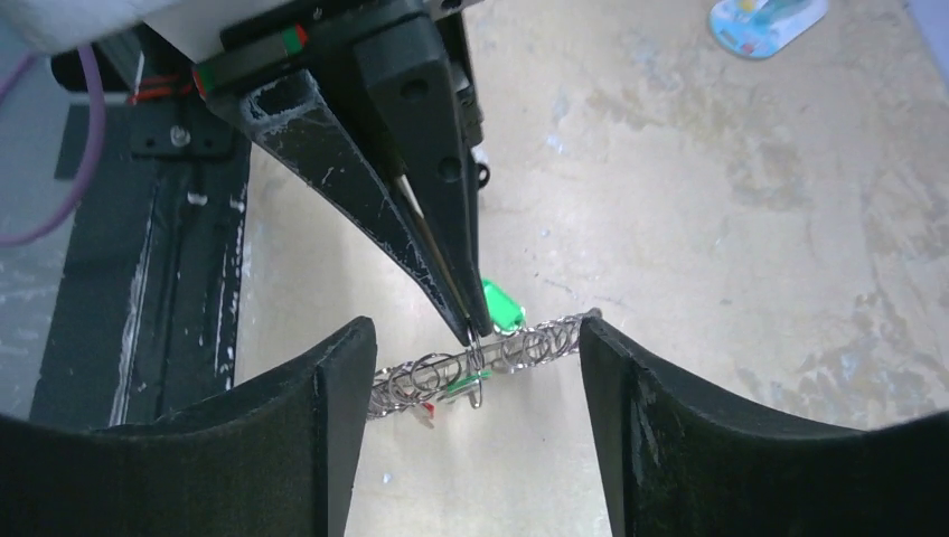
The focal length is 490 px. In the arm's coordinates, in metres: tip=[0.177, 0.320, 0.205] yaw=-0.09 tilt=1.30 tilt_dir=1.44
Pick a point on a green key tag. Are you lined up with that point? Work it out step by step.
Green key tag: at (505, 310)
Going straight down, the gripper lands at: (458, 374)
Gap right in the image: about 0.042 m
Gap up in the image: about 0.070 m
Image right, in the arm's axes = (cos(yaw), sin(yaw)) = (cos(-0.09), sin(-0.09)) = (0.996, -0.090)
Image up, in the arm's axes = (-sin(yaw), cos(yaw)) = (0.090, 0.996)
Move = gap right * image right + gap up * image up = 0.042 * (0.996, -0.090) + 0.070 * (0.090, 0.996) = (0.048, 0.066) m
New position = tip + move = (0.177, 0.320) + (0.048, 0.066) = (0.225, 0.386) m
Distance to move = sqrt(0.048^2 + 0.066^2) = 0.082 m
Lined up (within 0.02 m)? 0.082 >= 0.02, so no
